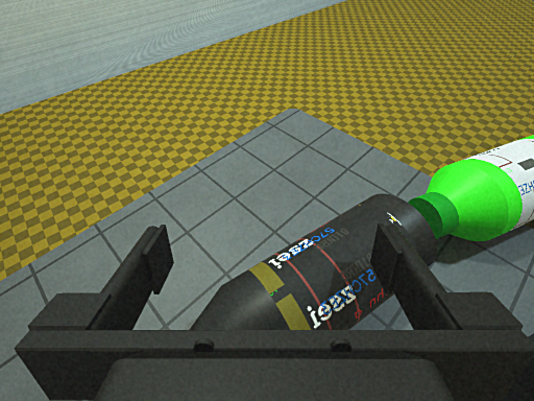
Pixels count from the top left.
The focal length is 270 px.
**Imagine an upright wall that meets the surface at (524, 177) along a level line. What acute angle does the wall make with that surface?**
70 deg.

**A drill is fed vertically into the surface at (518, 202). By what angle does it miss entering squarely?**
46 deg.

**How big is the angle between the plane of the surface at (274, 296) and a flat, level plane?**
1 deg.

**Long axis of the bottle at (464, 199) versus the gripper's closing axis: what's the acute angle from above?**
22 deg.

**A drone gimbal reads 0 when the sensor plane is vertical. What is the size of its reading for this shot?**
51 deg.

